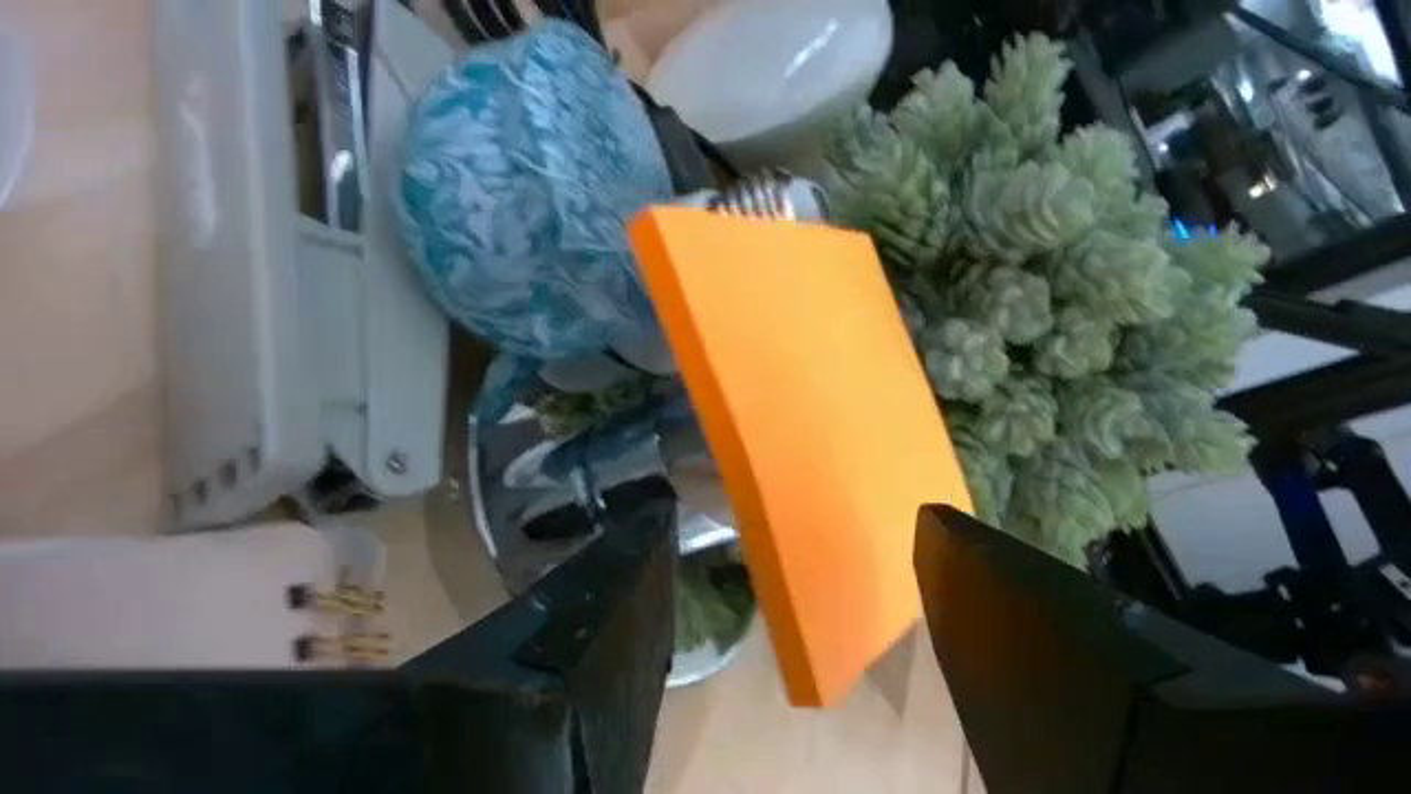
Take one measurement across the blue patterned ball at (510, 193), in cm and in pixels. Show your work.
Real size ≈ 5.1 cm
Edge pixels: (398, 191), (673, 198)
Size in pixels = √((673 - 398)² + (198 - 191)²) = 275 px
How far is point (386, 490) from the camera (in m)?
0.122
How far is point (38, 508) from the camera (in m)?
0.104
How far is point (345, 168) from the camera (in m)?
0.133
